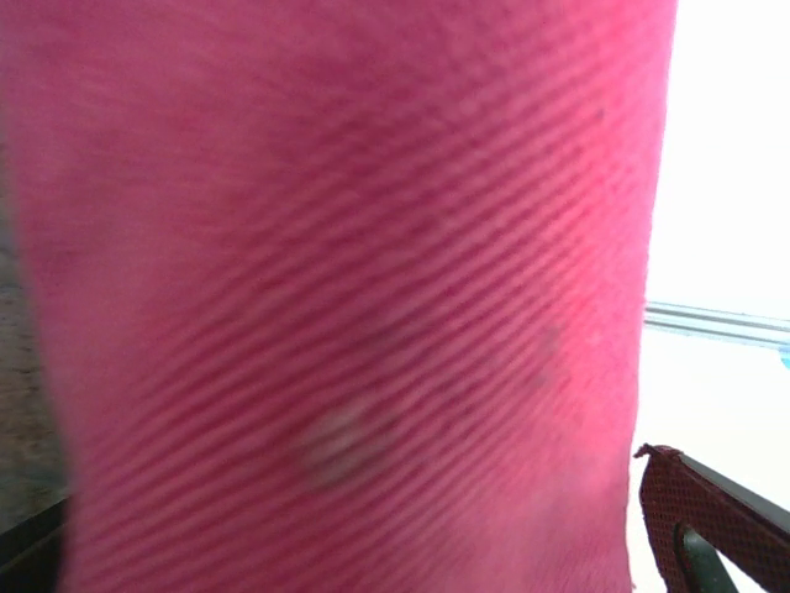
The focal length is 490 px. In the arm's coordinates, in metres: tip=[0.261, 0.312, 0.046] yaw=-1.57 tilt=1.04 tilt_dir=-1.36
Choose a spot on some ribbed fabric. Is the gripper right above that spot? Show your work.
Ribbed fabric: at (284, 388)
Spot straight below the gripper: (264, 422)
Error right in the image ≈ -0.028 m, after correcting for the viewing angle (in raw pixels, the point is right of the landing spot)
Error up in the image ≈ 0.030 m
Image right, in the arm's axes = (cos(yaw), sin(yaw)) = (cos(-1.57), sin(-1.57)) = (0.001, -1.000)
Image up, in the arm's axes = (-sin(yaw), cos(yaw)) = (1.000, 0.001)
Move = error right · image right + error up · image up = -0.028 · (0.001, -1.000) + 0.030 · (1.000, 0.001) = (0.030, 0.028) m
New position = tip + move = (0.261, 0.312) + (0.030, 0.028) = (0.291, 0.340) m
Length of the move = √(0.030² + 0.028²) = 0.041 m
Lined up (within 0.02 m)? 0.041 ≥ 0.02, so no
